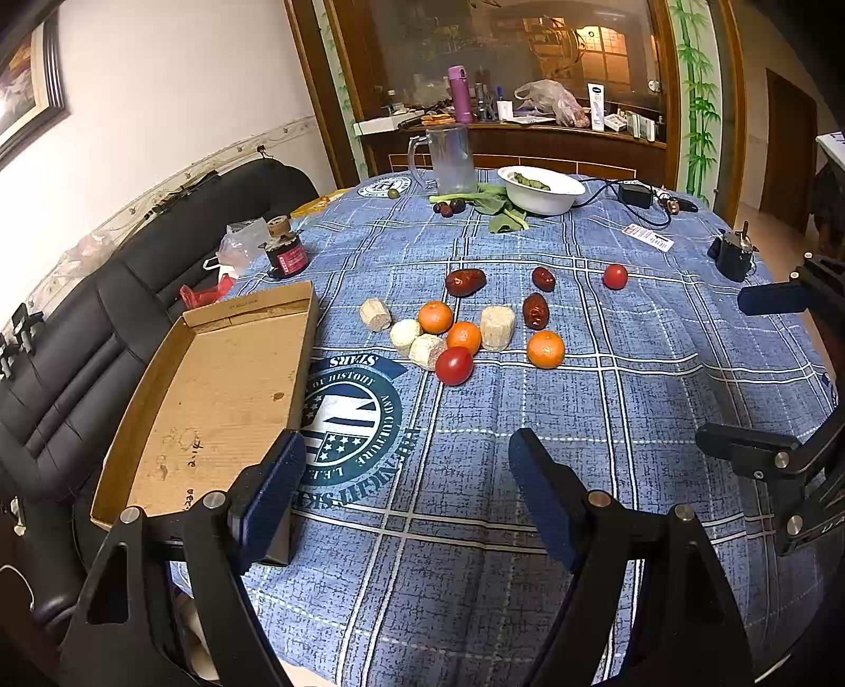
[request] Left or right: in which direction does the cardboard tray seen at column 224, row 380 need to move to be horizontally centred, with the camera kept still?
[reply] Right
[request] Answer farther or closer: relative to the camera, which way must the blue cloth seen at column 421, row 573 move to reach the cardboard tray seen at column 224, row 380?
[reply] Farther
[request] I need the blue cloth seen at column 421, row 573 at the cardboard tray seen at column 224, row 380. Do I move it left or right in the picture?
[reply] Left
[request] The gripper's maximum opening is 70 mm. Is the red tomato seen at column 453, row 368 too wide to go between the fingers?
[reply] No
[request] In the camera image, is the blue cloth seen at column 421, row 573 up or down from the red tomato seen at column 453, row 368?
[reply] Down
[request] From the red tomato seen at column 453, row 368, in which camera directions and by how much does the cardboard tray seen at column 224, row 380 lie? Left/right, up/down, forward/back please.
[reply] Left by 233 mm / down by 19 mm / forward by 55 mm
